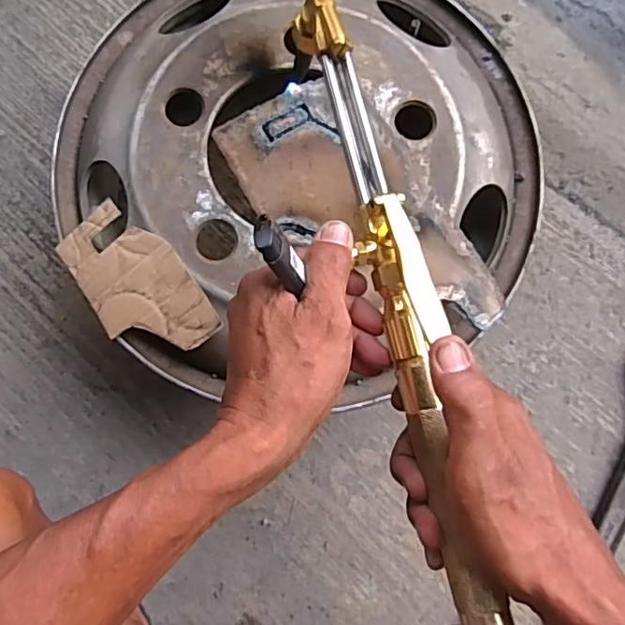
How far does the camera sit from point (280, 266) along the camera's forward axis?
28.8 cm

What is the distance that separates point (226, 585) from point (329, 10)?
0.573 m

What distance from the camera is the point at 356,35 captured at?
0.492 metres

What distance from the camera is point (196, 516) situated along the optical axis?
0.277m

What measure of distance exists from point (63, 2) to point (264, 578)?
2.469 ft

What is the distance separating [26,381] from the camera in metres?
0.621

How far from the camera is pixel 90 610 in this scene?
0.257 m

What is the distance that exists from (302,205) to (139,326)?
168 millimetres

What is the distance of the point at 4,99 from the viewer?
65.4 centimetres

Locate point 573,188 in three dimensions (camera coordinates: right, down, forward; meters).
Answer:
(0.299, -0.149, 0.722)

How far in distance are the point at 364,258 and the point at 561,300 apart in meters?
0.441

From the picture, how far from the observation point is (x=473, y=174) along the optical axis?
0.495m

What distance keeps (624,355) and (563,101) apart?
11.91 inches

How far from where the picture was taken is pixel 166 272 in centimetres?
44.8

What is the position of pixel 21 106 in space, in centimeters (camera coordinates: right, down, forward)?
(-37.6, -26.3, 65.6)

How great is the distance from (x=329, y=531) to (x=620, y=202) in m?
0.508

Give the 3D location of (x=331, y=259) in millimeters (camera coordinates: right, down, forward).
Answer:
(7, -29, 308)

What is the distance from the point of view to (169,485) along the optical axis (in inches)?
10.59
